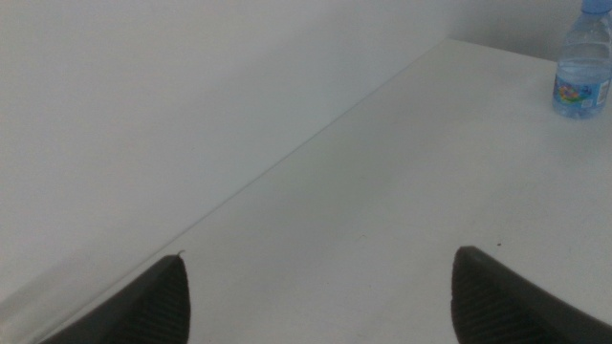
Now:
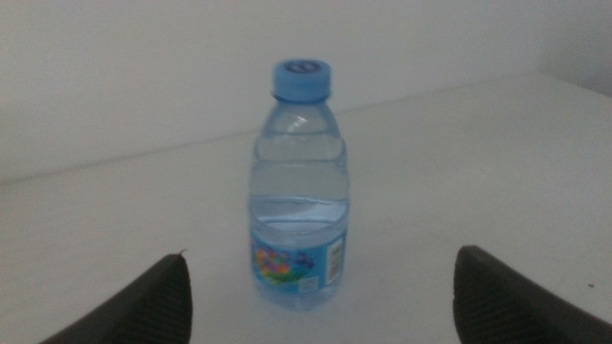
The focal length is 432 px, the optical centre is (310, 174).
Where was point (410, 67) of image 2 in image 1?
[346, 91]
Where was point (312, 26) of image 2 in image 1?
[263, 103]
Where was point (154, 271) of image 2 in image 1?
on the gripper
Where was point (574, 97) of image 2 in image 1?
[478, 67]
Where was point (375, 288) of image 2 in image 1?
[369, 294]
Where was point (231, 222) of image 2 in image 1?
[264, 277]
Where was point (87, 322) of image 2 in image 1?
on the gripper
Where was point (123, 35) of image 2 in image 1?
[138, 176]
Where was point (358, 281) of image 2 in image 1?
[358, 293]
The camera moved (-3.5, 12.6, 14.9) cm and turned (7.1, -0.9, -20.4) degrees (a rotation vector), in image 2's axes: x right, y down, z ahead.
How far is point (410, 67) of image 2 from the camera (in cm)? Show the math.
Same point in image 1: (346, 91)
Lens distortion: small
Without the rotation = (346, 91) rotated by (-7.1, 0.9, 20.4) degrees = (369, 163)
Shift in y = 163 - 67 = 96 px
Pixels from centre = 163 - 174 = -11 px
Depth = (focal length * move down - pixels from centre * move ahead) / shift = (432 * 12.6 - (-11) * 14.9) / 96 = (5443.2 - (-163.9)) / 96 = 5607.1 / 96 = 58.4 cm
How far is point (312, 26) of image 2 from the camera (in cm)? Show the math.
Same point in image 1: (263, 103)
Lens distortion: small
Without the rotation = (263, 103) rotated by (-7.1, 0.9, 20.4) degrees = (288, 146)
Shift in y = 146 - 26 = 120 px
Pixels from centre = 146 - 174 = -28 px
Depth = (focal length * move down - pixels from centre * move ahead) / shift = (432 * 12.6 - (-28) * 14.9) / 120 = (5443.2 - (-417.2)) / 120 = 5860.4 / 120 = 48.8 cm
